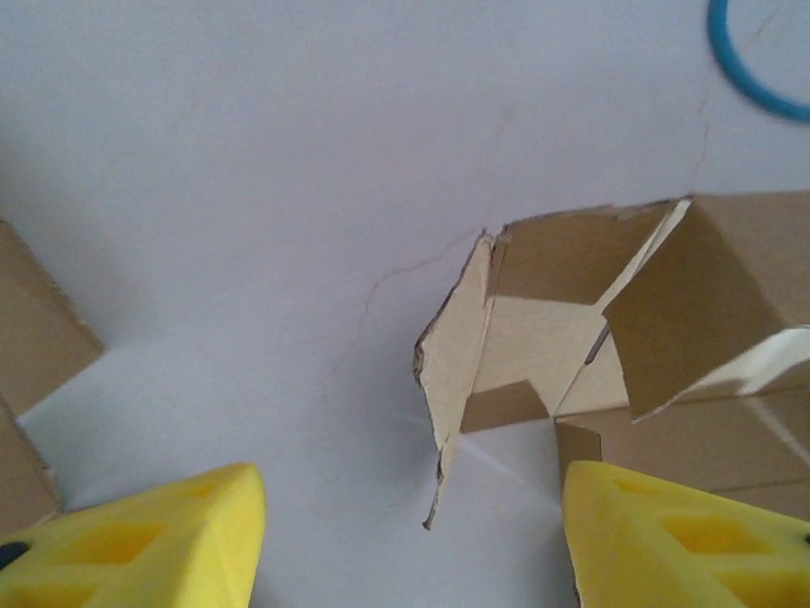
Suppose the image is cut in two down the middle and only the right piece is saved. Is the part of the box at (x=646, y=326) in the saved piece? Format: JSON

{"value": "yes"}

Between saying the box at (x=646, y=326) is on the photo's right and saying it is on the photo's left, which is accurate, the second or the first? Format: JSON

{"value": "the first"}

